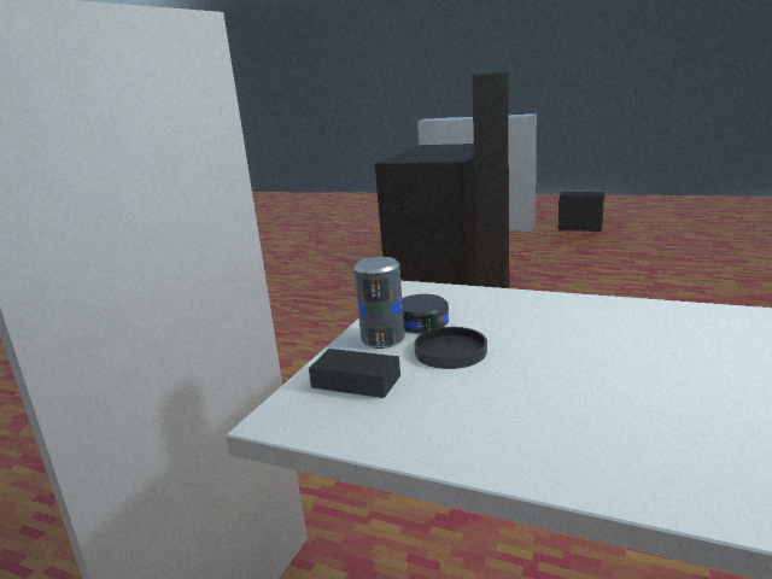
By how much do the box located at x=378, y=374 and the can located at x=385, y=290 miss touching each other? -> about 6.6 centimeters
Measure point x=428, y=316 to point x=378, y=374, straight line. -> about 18.7 centimeters
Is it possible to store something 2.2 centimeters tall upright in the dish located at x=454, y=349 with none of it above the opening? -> no
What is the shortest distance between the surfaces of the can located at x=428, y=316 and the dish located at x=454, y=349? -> about 1.9 centimeters
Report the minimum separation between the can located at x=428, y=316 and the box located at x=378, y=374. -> about 12.7 centimeters
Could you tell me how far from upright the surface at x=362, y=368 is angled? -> about 88°
